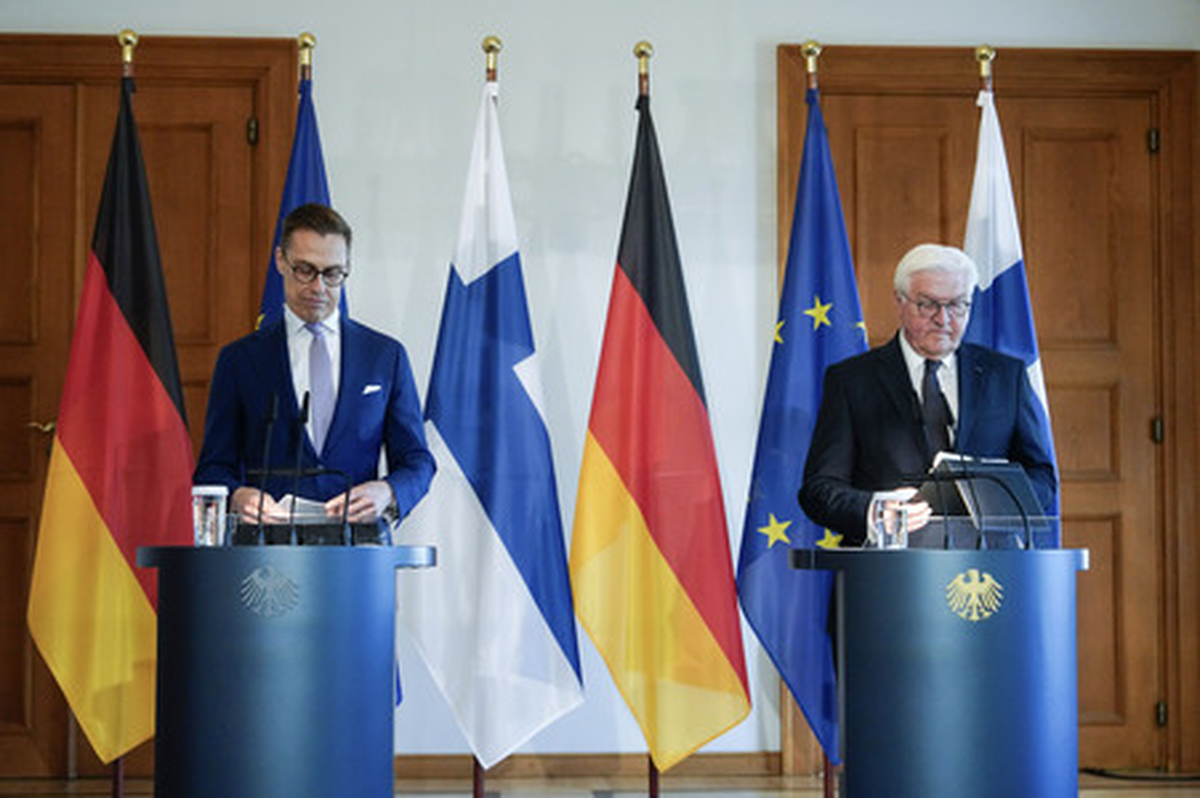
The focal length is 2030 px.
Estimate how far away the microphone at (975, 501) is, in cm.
407.5
